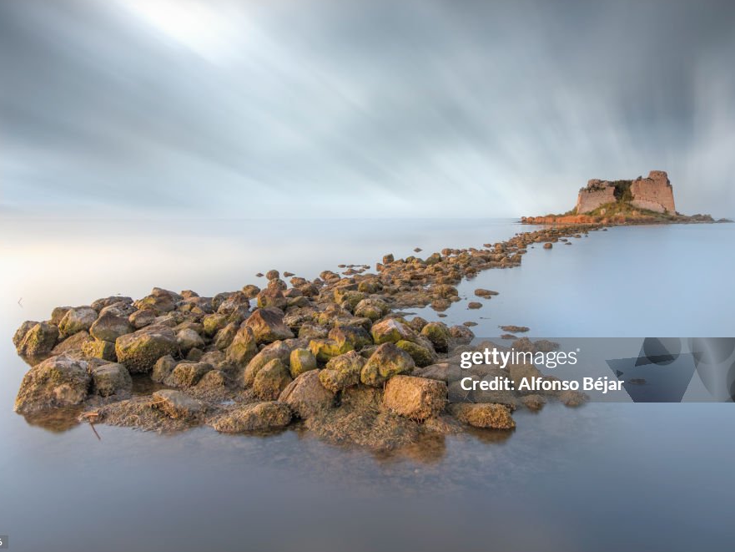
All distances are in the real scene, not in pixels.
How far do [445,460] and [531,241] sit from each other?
53046 millimetres

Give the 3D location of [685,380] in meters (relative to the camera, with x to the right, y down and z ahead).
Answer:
(7.49, 2.46, 9.72)

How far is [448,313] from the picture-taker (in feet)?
54.2

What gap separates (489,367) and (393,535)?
4763mm

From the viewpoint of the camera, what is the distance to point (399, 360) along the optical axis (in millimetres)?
8477

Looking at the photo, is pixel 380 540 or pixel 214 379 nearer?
pixel 380 540

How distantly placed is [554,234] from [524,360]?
209 feet

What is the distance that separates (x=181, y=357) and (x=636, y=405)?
10664 millimetres

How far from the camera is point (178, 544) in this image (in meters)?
5.25

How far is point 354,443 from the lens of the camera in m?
7.04

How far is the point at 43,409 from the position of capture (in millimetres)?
8406

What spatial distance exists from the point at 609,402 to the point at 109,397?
10567 millimetres

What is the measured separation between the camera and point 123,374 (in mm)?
9444

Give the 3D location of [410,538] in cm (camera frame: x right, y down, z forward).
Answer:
(55, 336, 527)

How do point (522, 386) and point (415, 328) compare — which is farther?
point (415, 328)

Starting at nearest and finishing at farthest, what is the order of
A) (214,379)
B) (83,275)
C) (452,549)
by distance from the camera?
1. (452,549)
2. (214,379)
3. (83,275)

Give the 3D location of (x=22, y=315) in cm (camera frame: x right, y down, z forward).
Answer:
(-1422, 163, 1684)

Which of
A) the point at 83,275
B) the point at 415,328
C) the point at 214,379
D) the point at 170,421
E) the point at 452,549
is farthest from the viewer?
the point at 83,275

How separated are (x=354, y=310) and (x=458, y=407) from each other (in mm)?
7017

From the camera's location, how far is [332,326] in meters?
11.9

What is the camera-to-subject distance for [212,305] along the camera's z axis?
15.8 m

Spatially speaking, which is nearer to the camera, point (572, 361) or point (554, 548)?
point (554, 548)

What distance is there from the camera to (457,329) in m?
12.7
